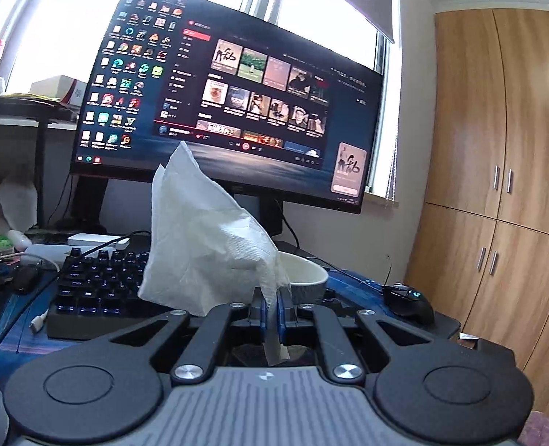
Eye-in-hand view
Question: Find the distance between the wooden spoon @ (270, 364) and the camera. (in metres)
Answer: I'd need a view that shows the wooden spoon, and this one doesn't.

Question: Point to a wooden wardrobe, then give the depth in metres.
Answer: (491, 164), 0.952 m

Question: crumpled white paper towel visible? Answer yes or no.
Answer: Yes.

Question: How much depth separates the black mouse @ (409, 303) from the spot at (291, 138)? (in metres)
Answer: The spot at (291, 138) is farther by 0.136 m.

